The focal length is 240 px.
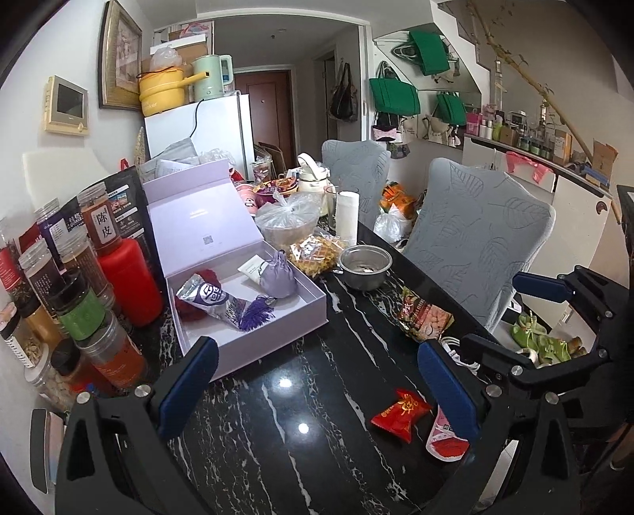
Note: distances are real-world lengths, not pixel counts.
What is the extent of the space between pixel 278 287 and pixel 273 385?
16.3cm

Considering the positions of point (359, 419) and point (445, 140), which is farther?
point (445, 140)

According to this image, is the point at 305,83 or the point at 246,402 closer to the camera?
the point at 246,402

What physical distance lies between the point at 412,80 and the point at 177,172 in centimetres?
233.3

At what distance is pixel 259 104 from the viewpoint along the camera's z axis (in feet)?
10.39

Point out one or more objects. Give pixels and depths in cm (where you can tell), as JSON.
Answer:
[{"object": "silver packet", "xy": [210, 301], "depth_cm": 36.0}, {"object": "red snack packet", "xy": [400, 412], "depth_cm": 22.4}, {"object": "black marble table", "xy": [277, 455], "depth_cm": 21.4}, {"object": "jars", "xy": [79, 308]}, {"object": "lavender sachet", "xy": [277, 273], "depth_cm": 39.8}, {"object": "open lilac box", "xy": [245, 301], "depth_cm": 41.7}]

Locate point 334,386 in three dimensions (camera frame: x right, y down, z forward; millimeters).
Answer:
(24, 154, 291)

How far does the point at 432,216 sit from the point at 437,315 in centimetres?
46.9

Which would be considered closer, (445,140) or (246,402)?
(246,402)

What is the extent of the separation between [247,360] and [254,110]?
4.00 metres

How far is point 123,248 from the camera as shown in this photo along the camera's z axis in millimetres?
318

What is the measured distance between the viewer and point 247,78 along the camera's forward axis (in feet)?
9.33

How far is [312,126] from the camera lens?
3.09m

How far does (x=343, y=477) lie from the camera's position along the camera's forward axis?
189 mm

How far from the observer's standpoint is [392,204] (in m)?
2.03

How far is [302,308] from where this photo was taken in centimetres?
33.8

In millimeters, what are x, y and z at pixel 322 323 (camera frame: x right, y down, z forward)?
(11, 87, 382)

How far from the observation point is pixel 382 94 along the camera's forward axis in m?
1.50
